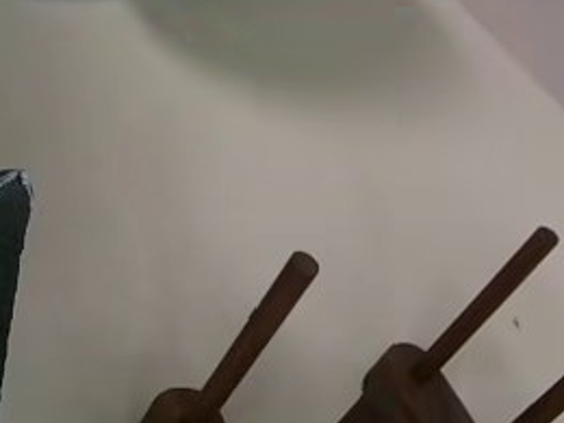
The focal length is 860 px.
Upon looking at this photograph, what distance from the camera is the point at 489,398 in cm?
33.8

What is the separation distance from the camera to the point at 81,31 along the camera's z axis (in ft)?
1.28

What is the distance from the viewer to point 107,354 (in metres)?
0.28

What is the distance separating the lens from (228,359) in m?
0.23

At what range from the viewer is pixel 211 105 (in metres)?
0.39

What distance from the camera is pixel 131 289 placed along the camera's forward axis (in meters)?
0.30

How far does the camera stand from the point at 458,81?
1.683 feet

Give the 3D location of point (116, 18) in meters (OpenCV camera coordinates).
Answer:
(-0.081, -0.094, 0.407)

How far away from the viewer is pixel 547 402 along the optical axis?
0.28 metres

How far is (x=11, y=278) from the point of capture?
95mm
